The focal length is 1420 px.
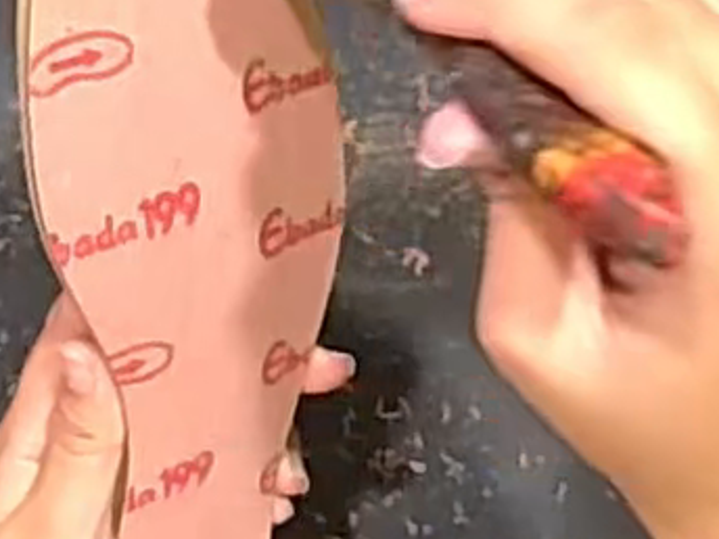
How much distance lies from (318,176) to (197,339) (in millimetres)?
51

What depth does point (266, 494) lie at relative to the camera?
0.386 metres

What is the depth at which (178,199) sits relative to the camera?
1.072 feet

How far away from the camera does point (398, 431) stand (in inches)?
18.59

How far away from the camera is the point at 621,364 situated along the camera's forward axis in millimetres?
256

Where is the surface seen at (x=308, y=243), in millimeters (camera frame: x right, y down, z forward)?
(-13, -7, 360)

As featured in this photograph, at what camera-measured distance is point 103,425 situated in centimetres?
33.9

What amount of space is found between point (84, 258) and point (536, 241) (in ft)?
0.355

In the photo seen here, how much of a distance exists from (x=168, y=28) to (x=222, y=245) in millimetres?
54

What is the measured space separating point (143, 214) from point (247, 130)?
0.034 metres

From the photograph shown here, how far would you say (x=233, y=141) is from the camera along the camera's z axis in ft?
1.095

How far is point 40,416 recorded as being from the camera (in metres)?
0.352

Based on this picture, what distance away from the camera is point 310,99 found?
0.348 meters

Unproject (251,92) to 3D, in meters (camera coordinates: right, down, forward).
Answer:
(-0.026, -0.042, 0.335)

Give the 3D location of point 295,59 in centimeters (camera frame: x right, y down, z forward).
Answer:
(-1.5, -5.0, 34.2)

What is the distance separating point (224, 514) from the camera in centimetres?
37.8

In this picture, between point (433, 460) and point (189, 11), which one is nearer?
point (189, 11)

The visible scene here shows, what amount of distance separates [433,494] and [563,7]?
10.31 inches

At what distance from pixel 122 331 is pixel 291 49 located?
3.10 inches
